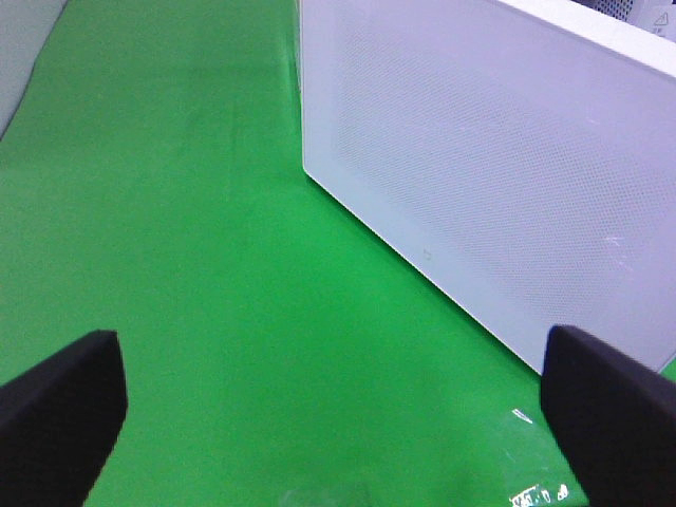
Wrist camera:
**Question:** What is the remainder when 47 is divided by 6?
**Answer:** The remainder is 5

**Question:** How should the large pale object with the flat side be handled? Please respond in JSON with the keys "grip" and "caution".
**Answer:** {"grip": "hold it by an exposed edge", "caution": "move slowly and avoid scratching the flat face"}

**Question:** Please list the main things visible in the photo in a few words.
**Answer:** Green surface, pale panel-like object, two dark gripper fingers

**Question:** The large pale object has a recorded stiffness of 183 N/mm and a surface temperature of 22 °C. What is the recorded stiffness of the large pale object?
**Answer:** The recorded stiffness of the large pale object is 183 N/mm.

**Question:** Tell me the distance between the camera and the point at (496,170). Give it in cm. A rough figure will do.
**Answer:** 32 centimeters.

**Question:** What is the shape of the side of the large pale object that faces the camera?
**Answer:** The side facing the camera is broad and flat with straight edges.

